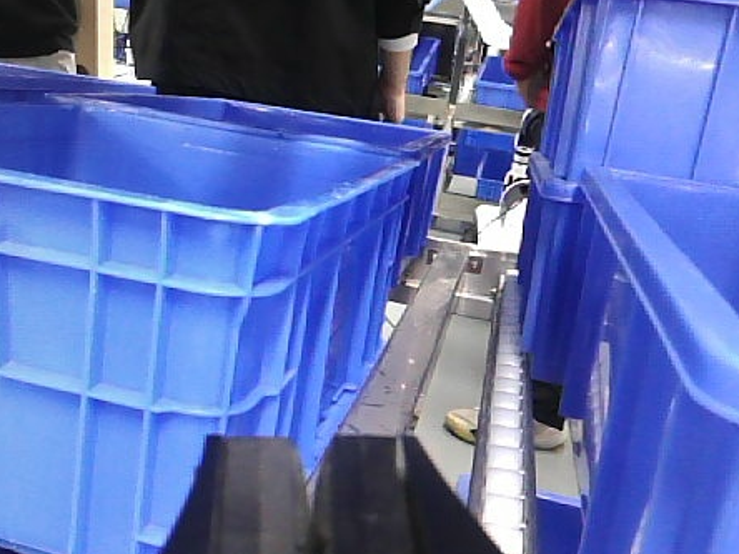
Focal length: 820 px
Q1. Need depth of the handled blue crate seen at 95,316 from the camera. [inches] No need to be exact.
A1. About 11 in

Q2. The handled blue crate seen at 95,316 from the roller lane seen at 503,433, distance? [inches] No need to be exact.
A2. About 14 in

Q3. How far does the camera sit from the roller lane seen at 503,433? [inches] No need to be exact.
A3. About 23 in

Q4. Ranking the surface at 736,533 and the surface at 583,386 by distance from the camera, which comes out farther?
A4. The surface at 583,386

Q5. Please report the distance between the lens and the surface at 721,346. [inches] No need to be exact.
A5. About 9 in

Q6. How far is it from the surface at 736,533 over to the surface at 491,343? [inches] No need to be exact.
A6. About 23 in

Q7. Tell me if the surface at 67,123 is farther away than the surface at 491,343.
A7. No

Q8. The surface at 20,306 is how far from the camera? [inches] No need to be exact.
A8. About 12 in

